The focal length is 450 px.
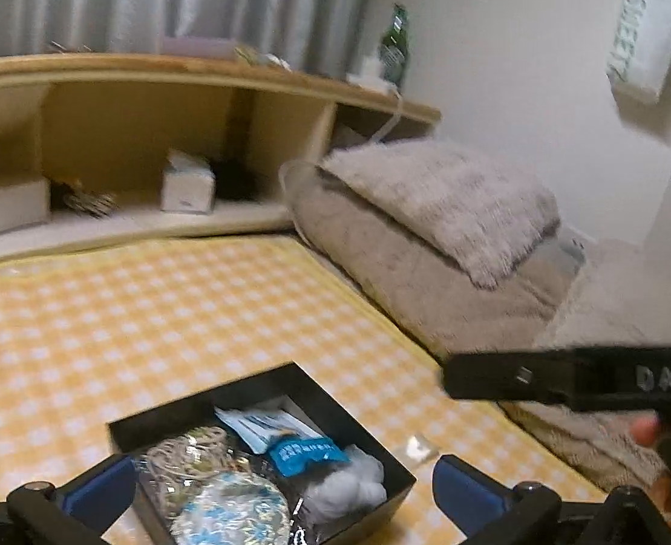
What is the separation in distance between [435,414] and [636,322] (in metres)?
0.344

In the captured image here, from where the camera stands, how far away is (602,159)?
80.2cm

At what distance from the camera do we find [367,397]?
0.529 meters

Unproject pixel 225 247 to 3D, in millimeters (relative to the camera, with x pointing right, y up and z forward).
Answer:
(-185, 46, 757)

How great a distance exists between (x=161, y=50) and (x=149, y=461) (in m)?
0.667

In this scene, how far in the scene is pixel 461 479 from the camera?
0.114 meters

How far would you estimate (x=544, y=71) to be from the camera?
85.5 cm

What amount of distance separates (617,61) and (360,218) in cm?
58.9

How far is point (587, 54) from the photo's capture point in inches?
30.47

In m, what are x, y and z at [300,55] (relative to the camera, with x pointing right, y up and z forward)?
(-0.073, 0.558, 1.056)

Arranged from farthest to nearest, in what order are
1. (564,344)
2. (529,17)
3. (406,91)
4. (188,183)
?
1. (406,91)
2. (529,17)
3. (188,183)
4. (564,344)

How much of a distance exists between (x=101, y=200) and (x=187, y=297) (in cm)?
27.7

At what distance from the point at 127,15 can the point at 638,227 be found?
3.654 ft

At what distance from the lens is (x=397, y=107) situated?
93.4cm

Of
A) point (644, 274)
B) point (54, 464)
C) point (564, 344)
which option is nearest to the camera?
point (54, 464)

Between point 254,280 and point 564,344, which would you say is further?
point 254,280

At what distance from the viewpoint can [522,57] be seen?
885 mm

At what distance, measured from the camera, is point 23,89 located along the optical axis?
0.516 meters

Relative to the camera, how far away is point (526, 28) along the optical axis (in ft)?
2.824

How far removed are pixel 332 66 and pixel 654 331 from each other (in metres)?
1.022

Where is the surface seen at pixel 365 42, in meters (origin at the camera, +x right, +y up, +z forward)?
(0.102, 0.672, 1.191)

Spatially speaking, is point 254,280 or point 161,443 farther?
point 254,280
